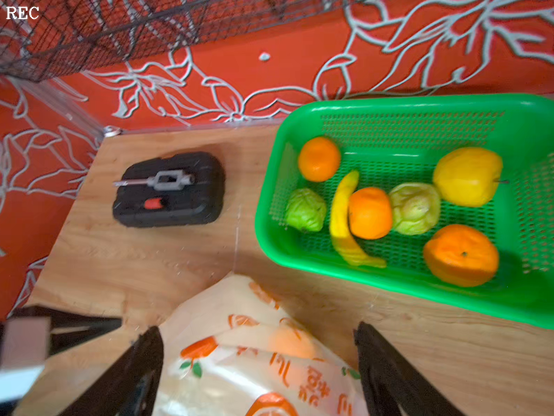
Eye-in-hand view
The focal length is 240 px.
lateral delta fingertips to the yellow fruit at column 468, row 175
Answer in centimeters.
right 28.0 cm

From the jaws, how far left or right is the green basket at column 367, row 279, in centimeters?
right 13.0 cm

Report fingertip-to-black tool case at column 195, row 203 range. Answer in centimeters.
about 38.2 cm

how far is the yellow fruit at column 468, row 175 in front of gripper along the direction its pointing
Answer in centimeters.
about 22.9 cm

